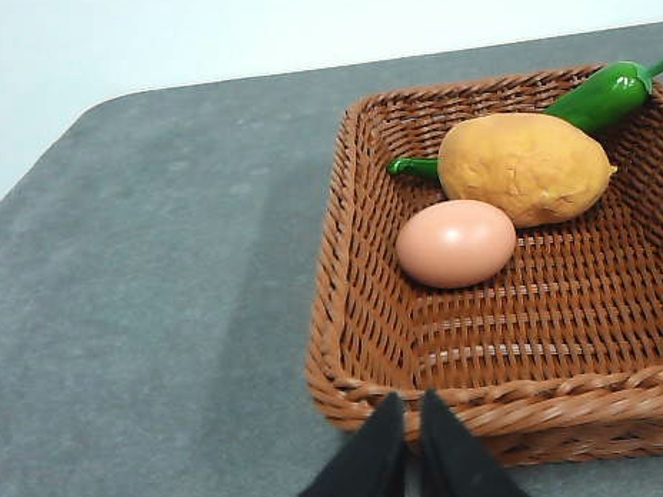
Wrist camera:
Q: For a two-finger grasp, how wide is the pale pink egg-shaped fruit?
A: approximately 58 mm
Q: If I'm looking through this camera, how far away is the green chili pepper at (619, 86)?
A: approximately 376 mm
